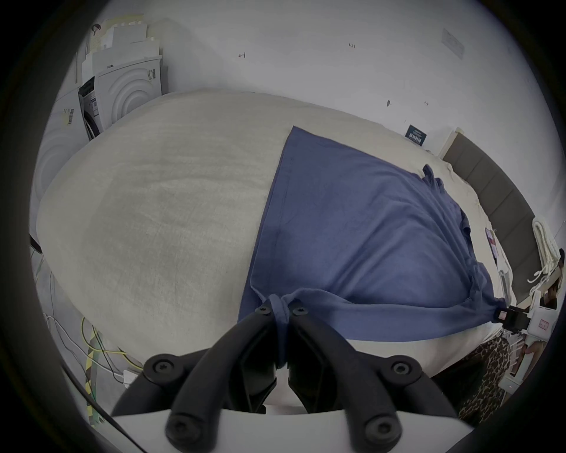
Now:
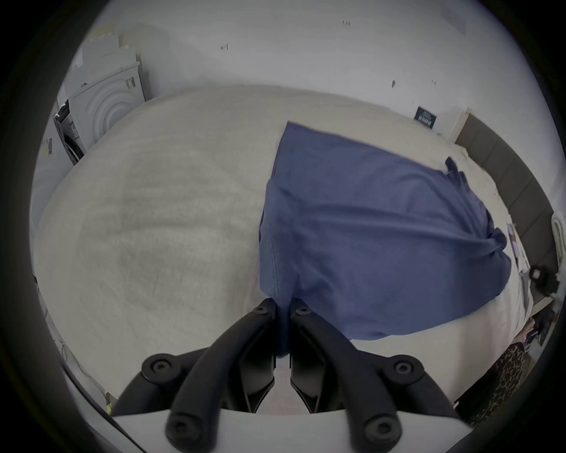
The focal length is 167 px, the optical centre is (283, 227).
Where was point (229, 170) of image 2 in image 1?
[249, 152]
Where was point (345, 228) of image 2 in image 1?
[329, 194]
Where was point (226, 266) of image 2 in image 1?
[248, 204]
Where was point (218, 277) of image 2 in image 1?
[241, 209]
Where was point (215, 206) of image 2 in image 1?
[240, 171]
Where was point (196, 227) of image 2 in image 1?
[226, 181]
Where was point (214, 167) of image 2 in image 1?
[238, 149]
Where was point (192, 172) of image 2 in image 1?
[220, 149]
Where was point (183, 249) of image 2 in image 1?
[215, 192]
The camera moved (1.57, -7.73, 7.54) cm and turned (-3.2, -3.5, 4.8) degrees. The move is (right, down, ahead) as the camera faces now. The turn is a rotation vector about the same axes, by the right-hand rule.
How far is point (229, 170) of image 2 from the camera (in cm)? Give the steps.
In image 1: (249, 152)
Lens distortion: too large to triangulate
Estimated depth ≈ 22.0 cm
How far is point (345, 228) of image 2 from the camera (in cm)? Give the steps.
In image 1: (329, 194)
Lens distortion: small
Corrected for the turn = (329, 194) rotated by (3.2, 3.5, -4.8) degrees = (337, 179)
Disparity in y = 179 - 228 = -49 px
Pixels from centre = 179 - 227 = -48 px
Depth = (focal length · move down - pixels from centre · move ahead) / disparity = (167 · (-7.73) - (-48) · 7.54) / (-49) = (-1290.91 - (-361.92)) / (-49) = -928.99 / (-49) = 19.0 cm
